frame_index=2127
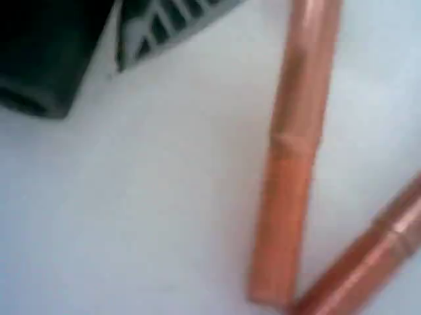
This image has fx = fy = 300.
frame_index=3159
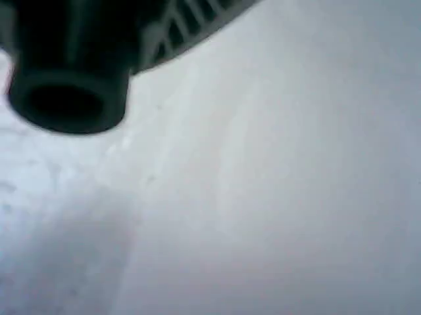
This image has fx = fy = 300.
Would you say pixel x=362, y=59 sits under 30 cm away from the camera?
Yes.

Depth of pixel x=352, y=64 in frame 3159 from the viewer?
15.6 cm.

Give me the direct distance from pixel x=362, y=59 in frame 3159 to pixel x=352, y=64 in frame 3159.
0.5 cm.

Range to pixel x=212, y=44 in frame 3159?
15.3 cm.

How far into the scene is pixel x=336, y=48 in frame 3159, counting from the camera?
15.3 cm.

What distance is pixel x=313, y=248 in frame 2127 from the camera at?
13.7 cm.

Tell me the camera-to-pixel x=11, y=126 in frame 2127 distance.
14.0 cm.

